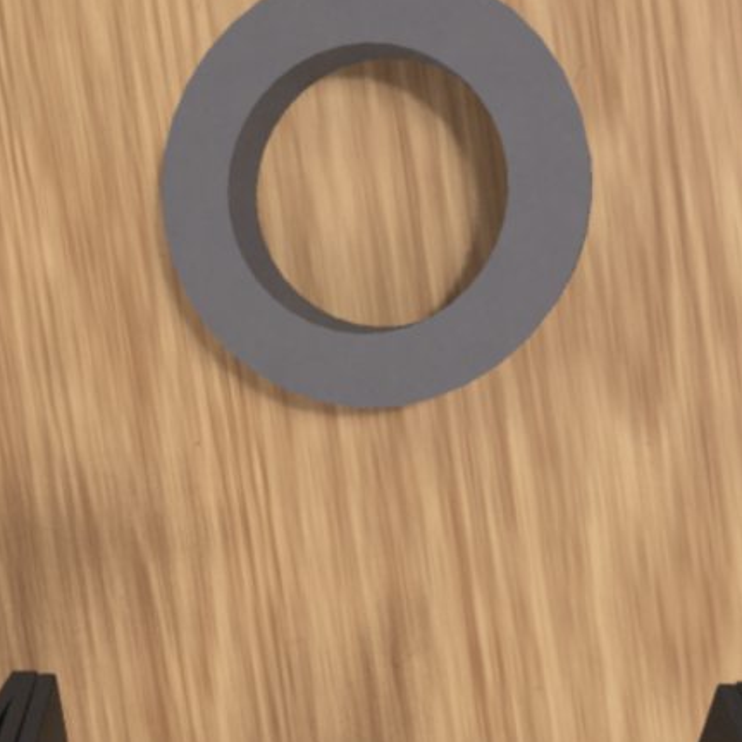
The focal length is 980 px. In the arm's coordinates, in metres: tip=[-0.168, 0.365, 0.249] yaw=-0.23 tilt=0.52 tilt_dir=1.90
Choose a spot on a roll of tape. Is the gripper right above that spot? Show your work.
Roll of tape: at (243, 126)
Spot straight below the gripper: (507, 450)
Gap right in the picture ≈ -0.072 m
Gap up in the picture ≈ 0.089 m
Picture right, in the arm's axes = (cos(yaw), sin(yaw)) = (cos(-0.23), sin(-0.23)) = (0.974, -0.228)
Picture up, in the arm's axes = (-sin(yaw), cos(yaw)) = (0.228, 0.974)
Move = gap right × picture right + gap up × picture up = -0.072 × (0.974, -0.228) + 0.089 × (0.228, 0.974) = (-0.050, 0.103) m
Goal = tip + move = (-0.168, 0.365) + (-0.050, 0.103) = (-0.218, 0.468) m
Distance to move = √((-0.050)² + 0.103²) = 0.114 m
Lined up (within 0.02 m)? 0.114 ≥ 0.02, so no
